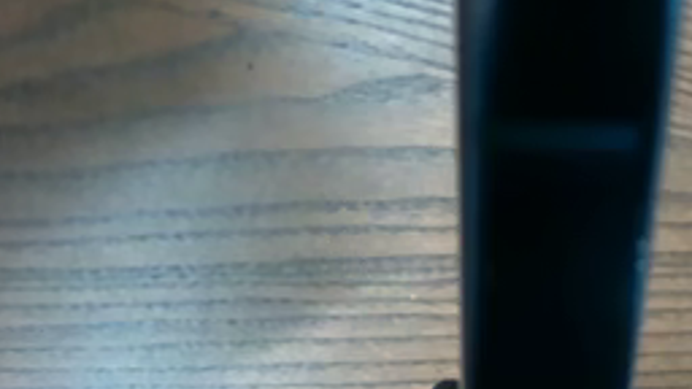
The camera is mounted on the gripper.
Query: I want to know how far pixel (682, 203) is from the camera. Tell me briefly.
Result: Approximately 26.9 centimeters.
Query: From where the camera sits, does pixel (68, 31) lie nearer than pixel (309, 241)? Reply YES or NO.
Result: YES
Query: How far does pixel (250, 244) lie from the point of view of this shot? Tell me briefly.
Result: Close to 24.2 centimeters.
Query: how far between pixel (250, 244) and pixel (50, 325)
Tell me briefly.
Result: The distance is about 5.2 centimeters.
